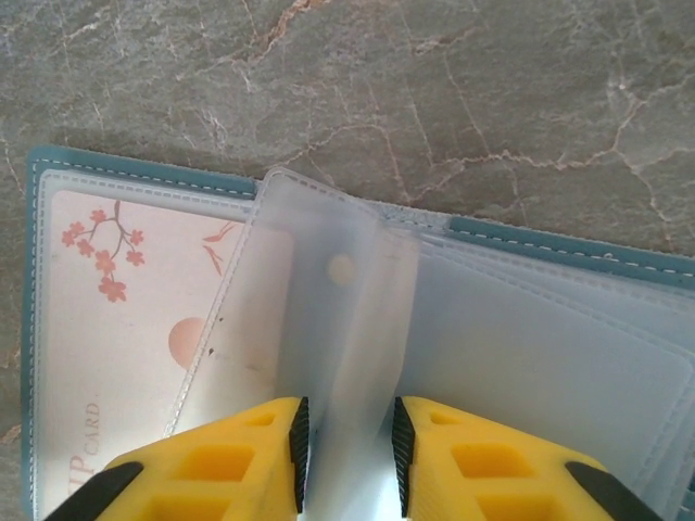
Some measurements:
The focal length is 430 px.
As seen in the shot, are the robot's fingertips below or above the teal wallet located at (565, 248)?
below

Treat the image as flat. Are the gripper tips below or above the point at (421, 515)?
above

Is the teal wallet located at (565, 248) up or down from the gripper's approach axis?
up

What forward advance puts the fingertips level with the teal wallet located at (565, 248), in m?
0.005 m

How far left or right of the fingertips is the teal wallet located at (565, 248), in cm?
4.1 cm right

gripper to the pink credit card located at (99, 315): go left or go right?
left

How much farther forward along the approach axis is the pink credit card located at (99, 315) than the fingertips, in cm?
1.3 cm

